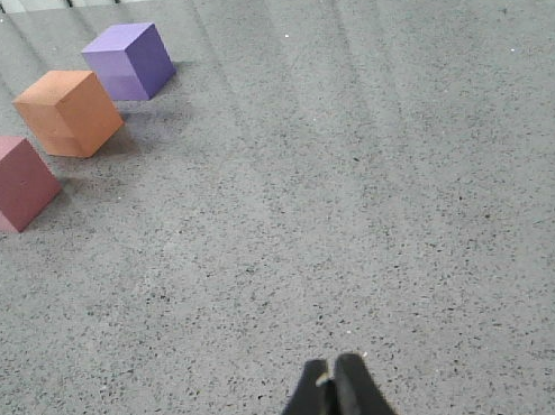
To grasp the orange cube at (69,110), the gripper must open about 8.2 centimetres.
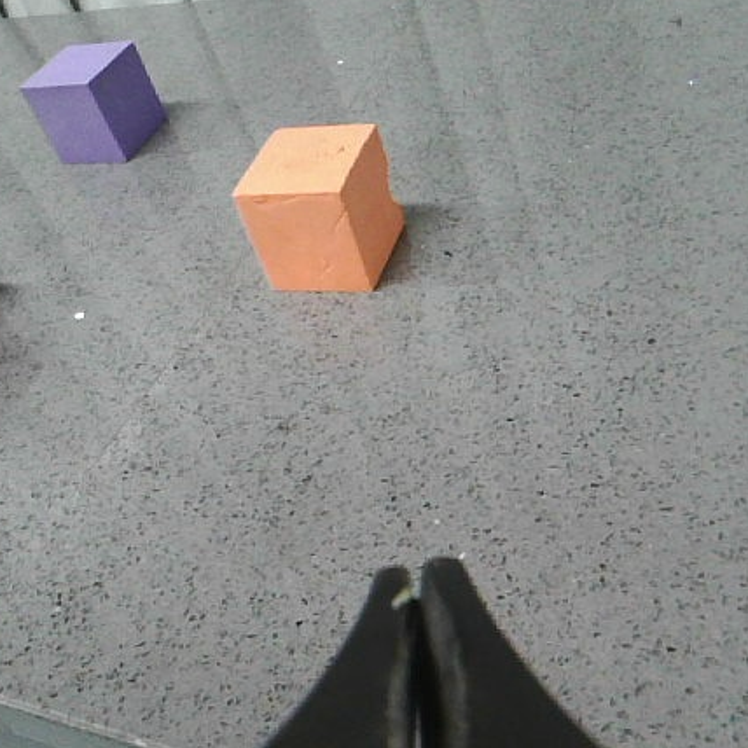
To grasp the purple cube at (93,98), the gripper must open about 8.2 centimetres.
